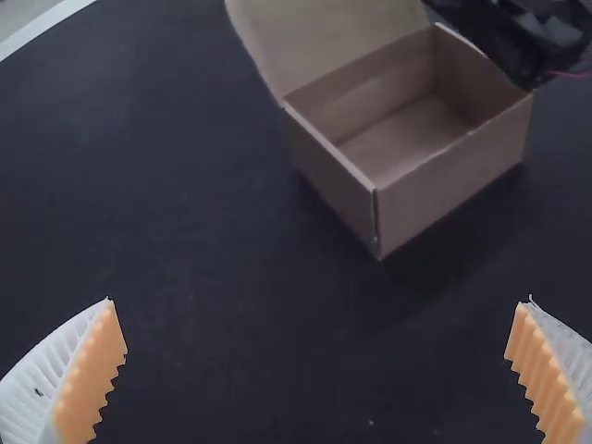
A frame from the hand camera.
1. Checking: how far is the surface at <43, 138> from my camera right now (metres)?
0.569 metres.
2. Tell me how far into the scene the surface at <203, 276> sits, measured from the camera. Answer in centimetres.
41.8 centimetres.
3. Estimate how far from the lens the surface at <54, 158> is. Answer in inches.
21.2 inches.
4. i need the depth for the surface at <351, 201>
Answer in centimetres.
37.6 centimetres.
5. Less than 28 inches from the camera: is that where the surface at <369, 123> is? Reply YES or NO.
YES.
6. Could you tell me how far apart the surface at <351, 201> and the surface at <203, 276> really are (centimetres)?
14.0 centimetres.
